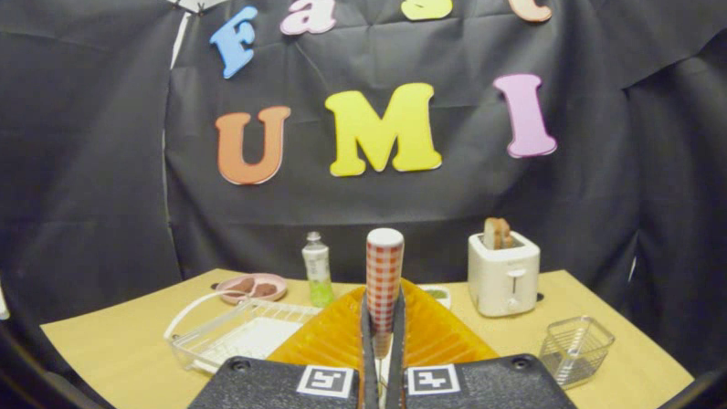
(1) Report the depth value at the spot at <557, 41>. (Unit: cm)
Solution: Approximately 71.6 centimeters
(2) Depth of the red-and-white checked handle seen at <384, 277> from the viewer, in cm?
Solution: Approximately 11.6 centimeters
(3) what depth is the cream toaster seen at <503, 275> at
(Unit: cm)
Solution: Approximately 51.4 centimeters
(4) Camera-to-small pink bowl seen at <252, 287> range, in cm?
Solution: Approximately 80.7 centimeters
(5) camera to the spot at <352, 5> distance pls
(Unit: cm)
Solution: Approximately 88.3 centimeters
